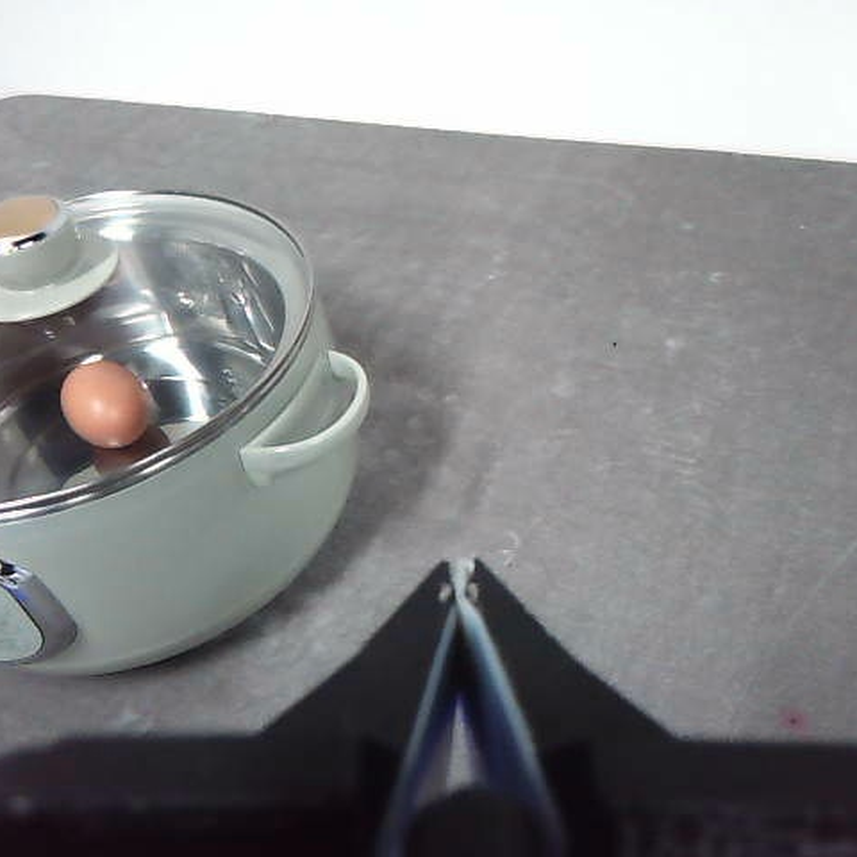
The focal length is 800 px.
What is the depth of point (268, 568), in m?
0.385
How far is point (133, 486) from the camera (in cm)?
31.5
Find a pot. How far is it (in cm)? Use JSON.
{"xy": [145, 538], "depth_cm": 32.9}
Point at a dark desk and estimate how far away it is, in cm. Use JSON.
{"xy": [732, 357], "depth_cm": 53.2}
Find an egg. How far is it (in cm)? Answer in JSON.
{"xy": [104, 404], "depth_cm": 41.9}
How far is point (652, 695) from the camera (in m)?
0.376
